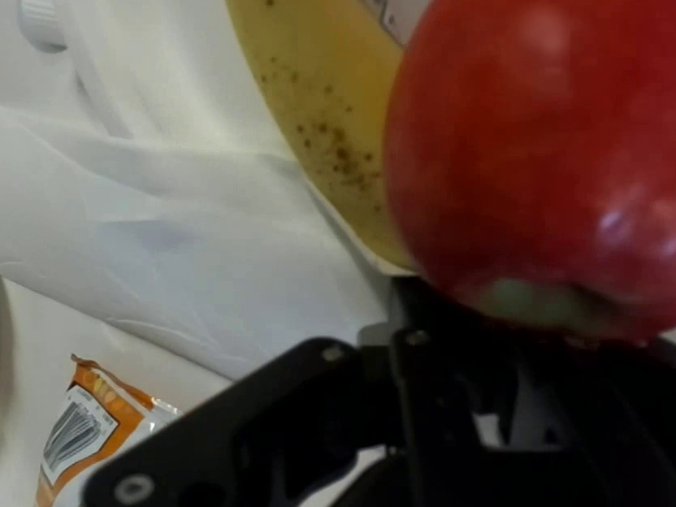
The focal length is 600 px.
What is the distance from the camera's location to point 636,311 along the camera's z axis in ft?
0.357

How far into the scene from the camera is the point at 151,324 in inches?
8.76

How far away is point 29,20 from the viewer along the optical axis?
0.219 m

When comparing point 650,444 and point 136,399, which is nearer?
point 650,444

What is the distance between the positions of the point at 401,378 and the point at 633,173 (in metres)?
0.050

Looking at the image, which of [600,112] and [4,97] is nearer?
[600,112]

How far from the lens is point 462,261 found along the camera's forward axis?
0.115 metres

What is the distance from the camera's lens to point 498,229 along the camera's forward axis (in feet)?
0.348

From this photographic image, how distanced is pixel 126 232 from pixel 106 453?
0.080 metres

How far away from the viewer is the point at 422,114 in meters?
0.114

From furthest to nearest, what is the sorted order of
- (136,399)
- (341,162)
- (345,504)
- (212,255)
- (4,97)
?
1. (4,97)
2. (136,399)
3. (212,255)
4. (341,162)
5. (345,504)

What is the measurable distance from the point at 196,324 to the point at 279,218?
55 mm

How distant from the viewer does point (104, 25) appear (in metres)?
0.210

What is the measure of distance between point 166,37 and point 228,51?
28mm

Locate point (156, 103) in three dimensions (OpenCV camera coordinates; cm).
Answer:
(-6.3, -5.2, 20.6)

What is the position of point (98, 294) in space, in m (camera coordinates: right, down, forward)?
(-0.095, 0.016, 0.233)

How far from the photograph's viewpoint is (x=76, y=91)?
243 millimetres
